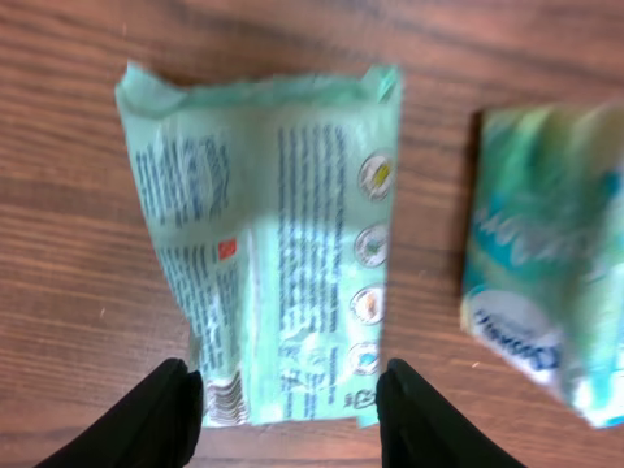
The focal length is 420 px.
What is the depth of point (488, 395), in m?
0.166
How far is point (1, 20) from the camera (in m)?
0.127
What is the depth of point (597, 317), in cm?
9.7
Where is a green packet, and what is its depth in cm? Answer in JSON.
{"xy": [577, 273], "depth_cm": 9.9}
